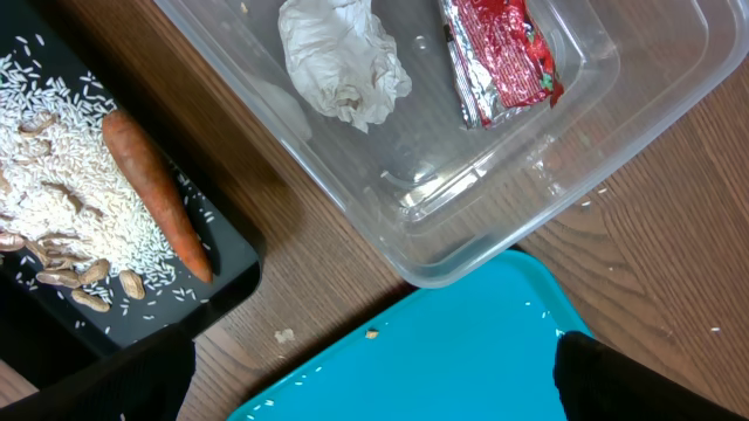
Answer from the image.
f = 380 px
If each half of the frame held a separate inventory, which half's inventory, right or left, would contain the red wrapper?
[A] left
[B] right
[B]
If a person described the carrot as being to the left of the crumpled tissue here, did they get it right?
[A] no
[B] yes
[B]
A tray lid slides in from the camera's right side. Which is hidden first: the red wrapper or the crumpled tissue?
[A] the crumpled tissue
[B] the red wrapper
[B]
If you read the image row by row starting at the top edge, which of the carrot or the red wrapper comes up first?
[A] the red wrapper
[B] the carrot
[A]
